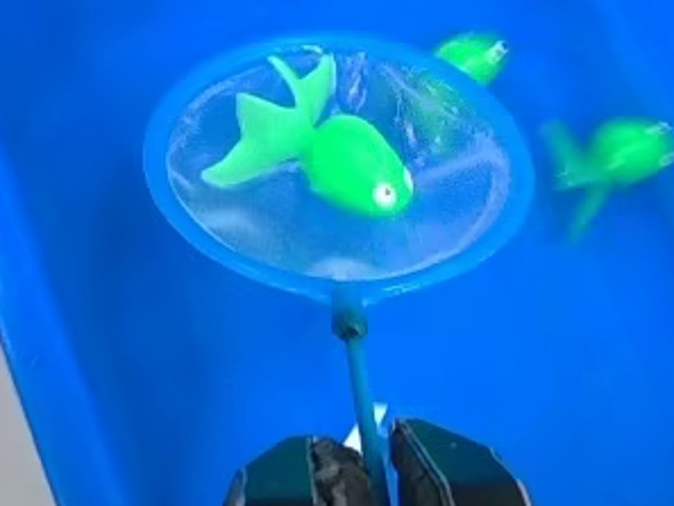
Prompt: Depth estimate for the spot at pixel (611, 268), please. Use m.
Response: About 0.240 metres

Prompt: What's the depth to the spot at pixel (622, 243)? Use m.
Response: About 0.243 metres

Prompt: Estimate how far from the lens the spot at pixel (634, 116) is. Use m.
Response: About 0.255 metres

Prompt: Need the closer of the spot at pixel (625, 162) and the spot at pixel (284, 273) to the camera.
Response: The spot at pixel (284, 273)

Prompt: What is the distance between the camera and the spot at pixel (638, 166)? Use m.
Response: About 0.246 metres

